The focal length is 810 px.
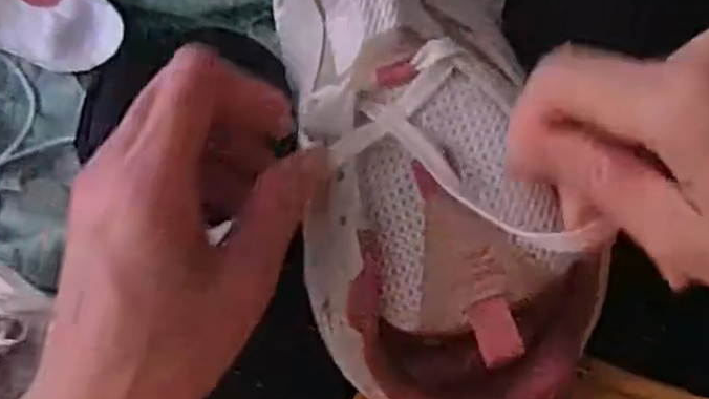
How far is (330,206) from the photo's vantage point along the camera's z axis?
12.34 inches

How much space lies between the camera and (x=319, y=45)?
34.8cm

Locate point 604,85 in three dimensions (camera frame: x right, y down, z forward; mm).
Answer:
(73, -33, 229)

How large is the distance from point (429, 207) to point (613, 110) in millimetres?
93

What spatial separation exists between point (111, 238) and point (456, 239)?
0.121 metres

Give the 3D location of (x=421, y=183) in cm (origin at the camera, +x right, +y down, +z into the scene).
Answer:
(2.6, -0.6, 30.7)

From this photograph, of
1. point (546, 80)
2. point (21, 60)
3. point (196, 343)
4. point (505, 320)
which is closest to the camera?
point (546, 80)

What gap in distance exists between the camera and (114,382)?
25.0 centimetres

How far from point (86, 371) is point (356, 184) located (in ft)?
0.371

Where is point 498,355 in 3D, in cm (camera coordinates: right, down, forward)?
(5.3, 5.6, 29.2)

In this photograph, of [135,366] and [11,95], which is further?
[11,95]

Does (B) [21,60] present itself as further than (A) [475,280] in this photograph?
Yes

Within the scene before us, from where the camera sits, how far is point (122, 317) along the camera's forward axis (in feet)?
0.816

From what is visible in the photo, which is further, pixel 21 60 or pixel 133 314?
pixel 21 60

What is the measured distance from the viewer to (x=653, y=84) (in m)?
0.219

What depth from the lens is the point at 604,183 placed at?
9.53 inches

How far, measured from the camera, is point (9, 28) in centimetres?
76.4

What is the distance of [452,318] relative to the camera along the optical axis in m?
0.296

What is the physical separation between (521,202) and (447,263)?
36mm

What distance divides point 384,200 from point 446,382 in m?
0.079

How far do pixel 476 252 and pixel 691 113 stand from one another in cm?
10.5

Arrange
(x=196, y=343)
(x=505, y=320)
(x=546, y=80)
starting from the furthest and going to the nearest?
1. (x=505, y=320)
2. (x=196, y=343)
3. (x=546, y=80)

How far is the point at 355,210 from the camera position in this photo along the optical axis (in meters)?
0.306
